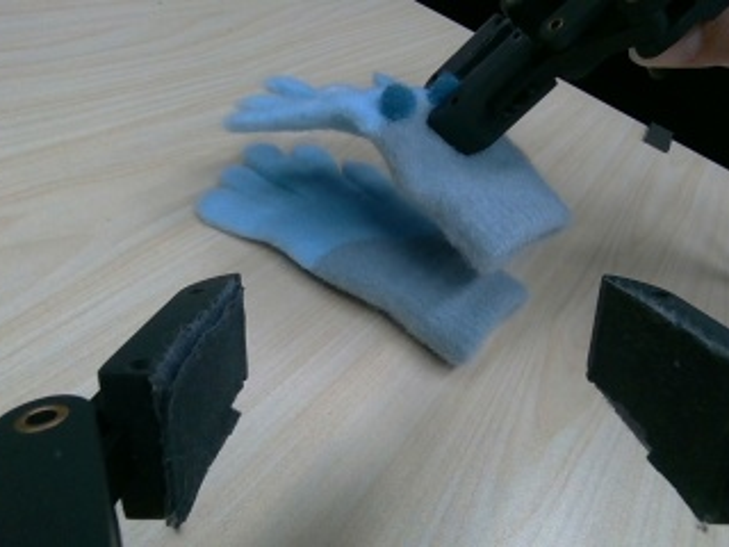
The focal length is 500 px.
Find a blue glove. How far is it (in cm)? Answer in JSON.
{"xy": [326, 210], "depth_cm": 20.7}
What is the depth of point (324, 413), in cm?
15.5
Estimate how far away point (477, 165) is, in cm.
17.0
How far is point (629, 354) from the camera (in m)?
0.087
